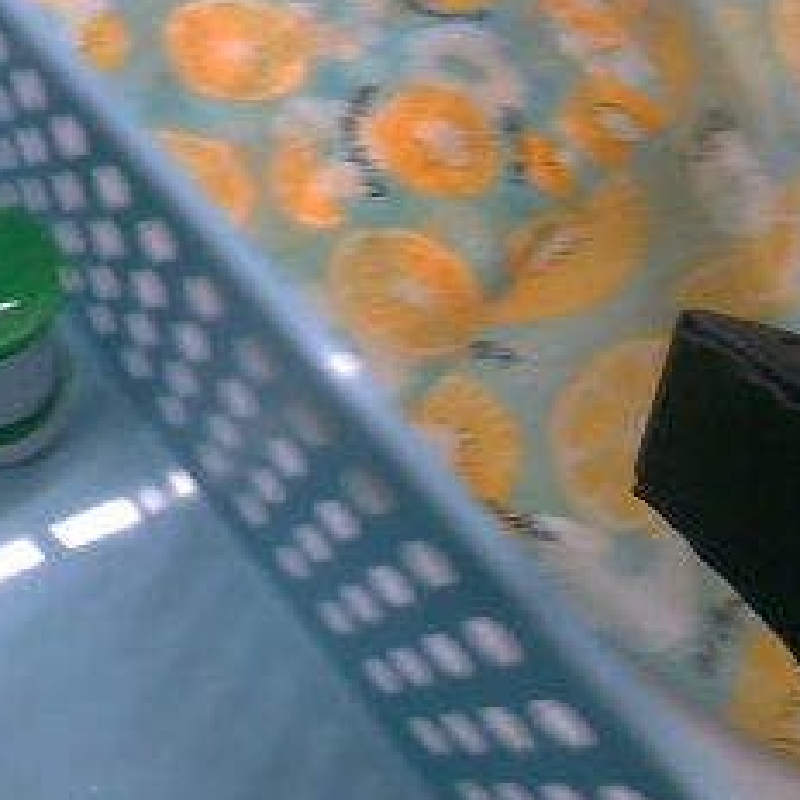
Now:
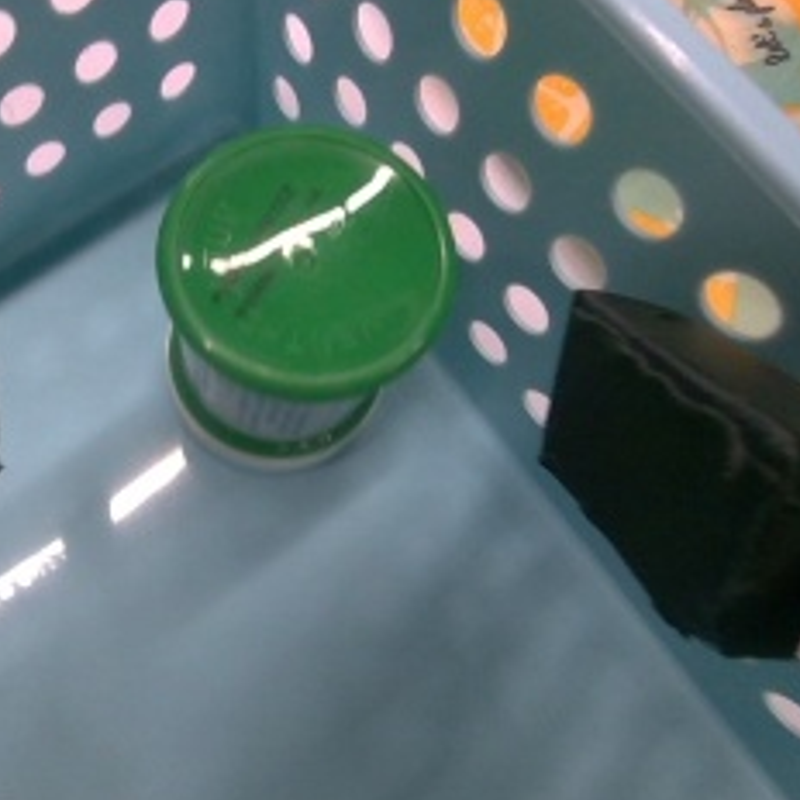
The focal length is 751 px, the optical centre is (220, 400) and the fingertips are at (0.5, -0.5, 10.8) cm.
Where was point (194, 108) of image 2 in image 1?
out of view
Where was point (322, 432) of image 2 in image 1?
[30, 415]
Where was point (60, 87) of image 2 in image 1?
out of view
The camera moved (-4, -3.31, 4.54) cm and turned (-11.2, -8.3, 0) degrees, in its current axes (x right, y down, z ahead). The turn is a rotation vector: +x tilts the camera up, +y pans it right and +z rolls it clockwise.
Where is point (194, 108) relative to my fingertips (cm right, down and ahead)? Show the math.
Same point in image 1: out of view, so can't triangulate
Depth ~ 15.1 cm
Right of the camera = (x - centre x) * depth / focal length = (194 - 220) * 15.1 / 751 = -0.5 cm
Down from the camera = (y - centre y) * depth / focal length = (108 - 400) * 15.1 / 751 = -5.9 cm
Offset = (right, down, depth) - fingertips = (-0.5, -5.9, 15.1) - (0.5, -0.5, 10.8) = (-1.0, -5.4, 4.3) cm
Between the fingers? no
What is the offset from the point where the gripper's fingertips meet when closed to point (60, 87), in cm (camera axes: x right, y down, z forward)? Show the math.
Same point in image 1: out of view, so can't triangulate
Depth ~ 12.7 cm
Right of the camera = (x - centre x) * depth / focal length = (60 - 220) * 12.7 / 751 = -2.7 cm
Down from the camera = (y - centre y) * depth / focal length = (87 - 400) * 12.7 / 751 = -5.3 cm
Offset = (right, down, depth) - fingertips = (-2.7, -5.3, 12.7) - (0.5, -0.5, 10.8) = (-3.2, -4.8, 1.9) cm
Between the fingers? no
